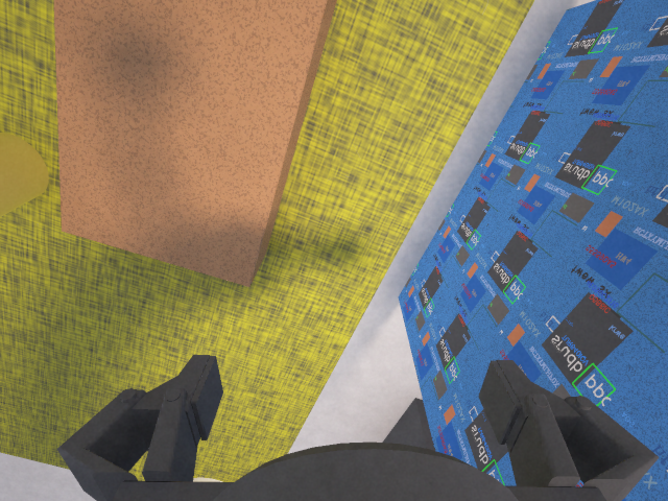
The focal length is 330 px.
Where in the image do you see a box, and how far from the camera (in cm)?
(183, 123), 18.6 cm

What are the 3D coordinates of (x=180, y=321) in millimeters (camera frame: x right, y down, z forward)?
(-146, 68, 318)

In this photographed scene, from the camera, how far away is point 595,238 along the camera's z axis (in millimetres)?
504

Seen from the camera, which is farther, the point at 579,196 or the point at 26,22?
the point at 579,196

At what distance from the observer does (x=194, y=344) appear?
13.02 inches

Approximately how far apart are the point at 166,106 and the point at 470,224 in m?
0.827

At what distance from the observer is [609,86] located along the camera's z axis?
586mm

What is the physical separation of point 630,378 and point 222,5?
53.5cm

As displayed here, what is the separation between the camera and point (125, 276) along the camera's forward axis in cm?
29.7

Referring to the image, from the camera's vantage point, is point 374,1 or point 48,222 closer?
point 374,1

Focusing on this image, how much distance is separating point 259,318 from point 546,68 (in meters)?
0.898

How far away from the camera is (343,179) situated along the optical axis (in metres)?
0.252

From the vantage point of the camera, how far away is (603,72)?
609mm

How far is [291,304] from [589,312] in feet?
1.421

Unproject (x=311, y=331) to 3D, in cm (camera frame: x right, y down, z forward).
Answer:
(-2.1, 7.7, 31.8)

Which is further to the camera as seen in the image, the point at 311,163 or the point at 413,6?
the point at 311,163

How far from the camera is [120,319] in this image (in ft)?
1.049

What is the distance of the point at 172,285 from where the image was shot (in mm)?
300
